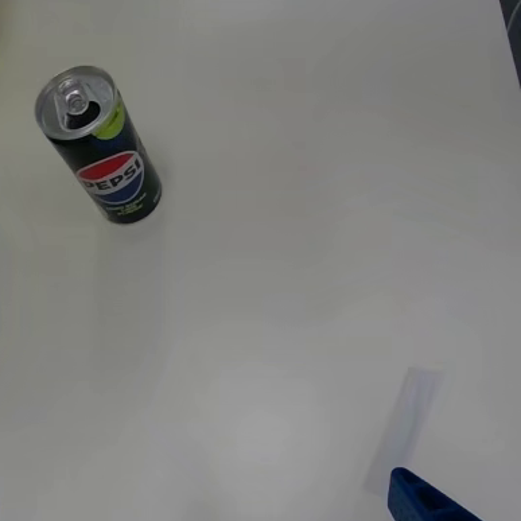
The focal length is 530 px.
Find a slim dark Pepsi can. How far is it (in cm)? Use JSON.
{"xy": [100, 146], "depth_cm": 31.5}
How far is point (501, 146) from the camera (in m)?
0.360
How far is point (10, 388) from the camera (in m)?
0.382
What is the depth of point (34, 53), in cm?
47.5
